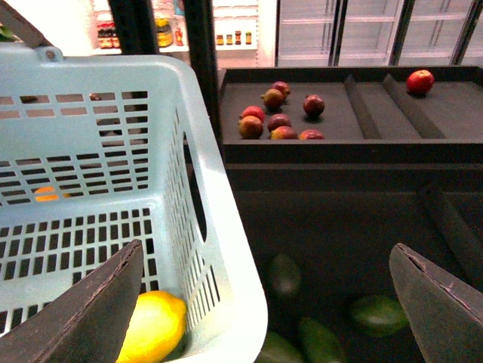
<question>The distance from the gripper fingertips to the small yellow fruit at pixel 156,328 is what, in cm? Leave out the unit.</question>
<answer>20.7</answer>
